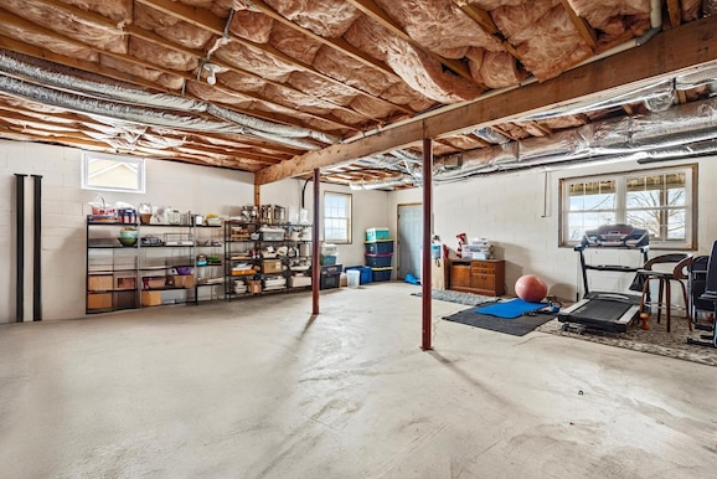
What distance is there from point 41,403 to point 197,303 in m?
3.70

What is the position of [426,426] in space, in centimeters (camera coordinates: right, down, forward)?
(43, 120, 225)

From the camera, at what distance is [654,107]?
3541mm

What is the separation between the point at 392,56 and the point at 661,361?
379 centimetres

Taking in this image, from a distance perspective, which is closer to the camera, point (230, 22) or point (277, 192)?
point (230, 22)

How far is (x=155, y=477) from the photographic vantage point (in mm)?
1782

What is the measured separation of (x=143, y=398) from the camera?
8.54ft

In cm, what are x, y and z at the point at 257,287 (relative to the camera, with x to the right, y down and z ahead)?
(-194, 91, 667)

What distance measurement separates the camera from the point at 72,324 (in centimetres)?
474

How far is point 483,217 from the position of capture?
25.8 ft

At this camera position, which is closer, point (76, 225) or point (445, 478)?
point (445, 478)

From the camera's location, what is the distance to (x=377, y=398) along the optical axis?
261 cm

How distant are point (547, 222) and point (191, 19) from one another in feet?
22.3

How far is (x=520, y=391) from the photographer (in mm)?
2750

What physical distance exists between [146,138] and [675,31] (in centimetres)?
560

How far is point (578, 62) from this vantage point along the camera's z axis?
2511 millimetres

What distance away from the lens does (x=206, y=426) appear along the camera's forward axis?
2.24 meters

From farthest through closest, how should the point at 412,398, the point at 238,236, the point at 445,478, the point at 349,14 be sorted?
the point at 238,236 → the point at 412,398 → the point at 349,14 → the point at 445,478

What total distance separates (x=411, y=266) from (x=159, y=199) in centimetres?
627

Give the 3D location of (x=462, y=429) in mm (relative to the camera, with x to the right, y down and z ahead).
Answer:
(651, 1197, 2207)

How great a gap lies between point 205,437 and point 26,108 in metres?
4.01

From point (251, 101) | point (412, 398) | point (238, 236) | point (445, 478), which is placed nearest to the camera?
point (445, 478)

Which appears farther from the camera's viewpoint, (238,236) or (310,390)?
(238,236)
